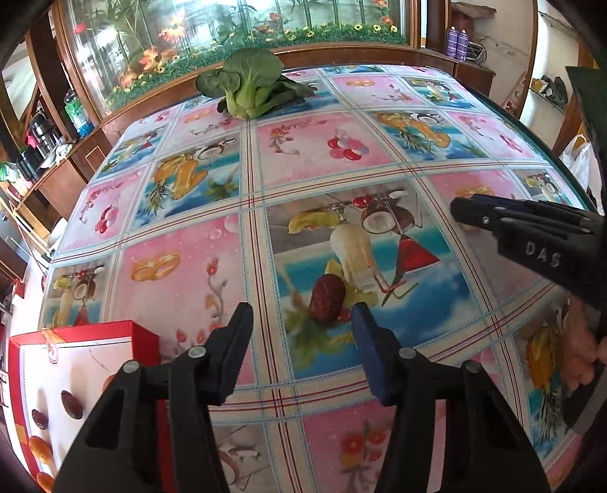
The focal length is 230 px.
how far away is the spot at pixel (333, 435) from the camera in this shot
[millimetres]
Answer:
about 93 mm
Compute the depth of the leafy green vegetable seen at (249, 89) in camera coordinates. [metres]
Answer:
about 0.248 m
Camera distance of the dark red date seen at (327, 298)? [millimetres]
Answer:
about 124 mm
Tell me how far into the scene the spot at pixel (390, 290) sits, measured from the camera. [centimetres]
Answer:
about 13.5 cm
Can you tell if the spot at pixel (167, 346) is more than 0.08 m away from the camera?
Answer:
yes
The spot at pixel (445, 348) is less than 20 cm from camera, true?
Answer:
yes
